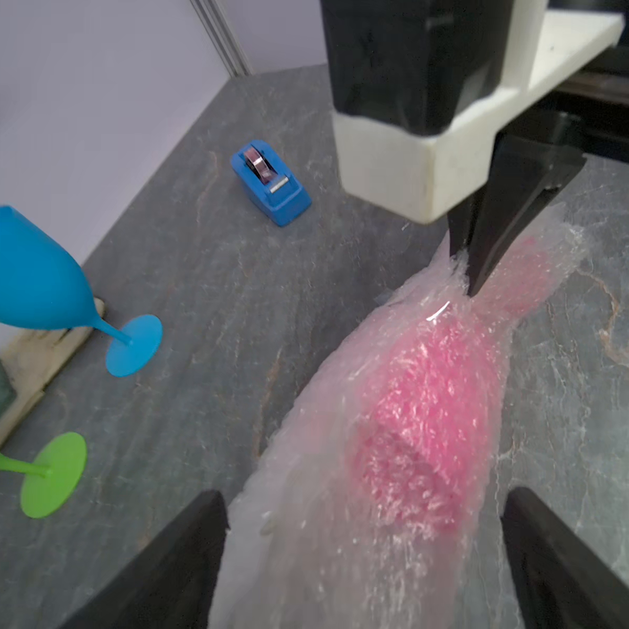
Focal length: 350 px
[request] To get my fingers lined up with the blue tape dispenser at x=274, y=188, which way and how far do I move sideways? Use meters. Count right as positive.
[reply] -0.095
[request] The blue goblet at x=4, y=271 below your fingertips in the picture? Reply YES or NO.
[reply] NO
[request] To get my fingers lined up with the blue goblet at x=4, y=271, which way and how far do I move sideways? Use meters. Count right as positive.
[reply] -0.278
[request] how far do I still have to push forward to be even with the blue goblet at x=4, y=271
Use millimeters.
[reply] 200
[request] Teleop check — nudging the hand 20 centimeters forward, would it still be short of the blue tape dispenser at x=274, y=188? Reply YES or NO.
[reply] YES
